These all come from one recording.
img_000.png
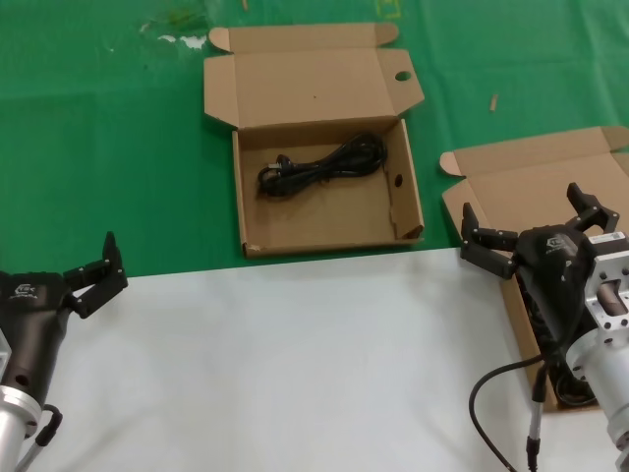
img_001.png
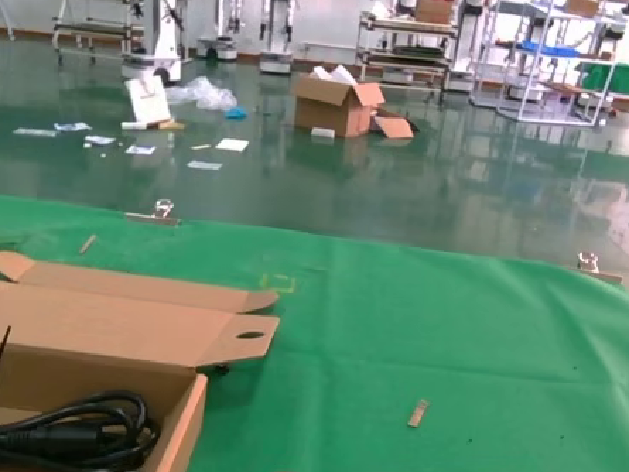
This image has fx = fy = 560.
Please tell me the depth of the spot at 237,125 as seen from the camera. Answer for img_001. The spot at 237,125 sits 431 centimetres from the camera.
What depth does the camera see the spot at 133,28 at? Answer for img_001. Looking through the camera, the spot at 133,28 is about 575 centimetres away.
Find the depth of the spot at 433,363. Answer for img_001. The spot at 433,363 lies at roughly 51 centimetres from the camera.
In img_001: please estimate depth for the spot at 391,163 From where the picture was taken, the spot at 391,163 is about 385 centimetres away.
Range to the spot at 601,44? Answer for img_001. The camera sees the spot at 601,44 at a depth of 499 centimetres.
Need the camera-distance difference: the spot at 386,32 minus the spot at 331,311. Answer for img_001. Relative to the spot at 331,311, the spot at 386,32 is further back by 555 centimetres.
